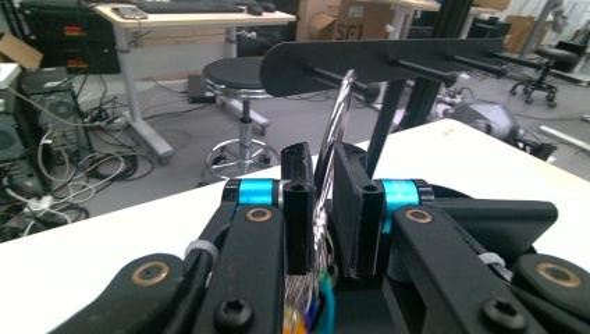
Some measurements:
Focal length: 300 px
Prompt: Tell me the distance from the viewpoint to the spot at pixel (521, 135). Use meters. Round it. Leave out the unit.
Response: 1.7

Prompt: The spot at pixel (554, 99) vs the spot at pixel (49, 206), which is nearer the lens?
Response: spot at pixel (49, 206)

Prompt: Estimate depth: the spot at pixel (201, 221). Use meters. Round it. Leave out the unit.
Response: 0.3

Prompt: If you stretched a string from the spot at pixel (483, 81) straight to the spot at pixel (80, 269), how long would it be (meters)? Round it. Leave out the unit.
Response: 3.8

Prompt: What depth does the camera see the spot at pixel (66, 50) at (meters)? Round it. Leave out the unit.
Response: 2.1

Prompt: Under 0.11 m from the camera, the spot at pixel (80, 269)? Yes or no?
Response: No

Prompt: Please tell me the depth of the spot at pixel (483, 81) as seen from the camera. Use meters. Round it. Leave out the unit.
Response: 3.2

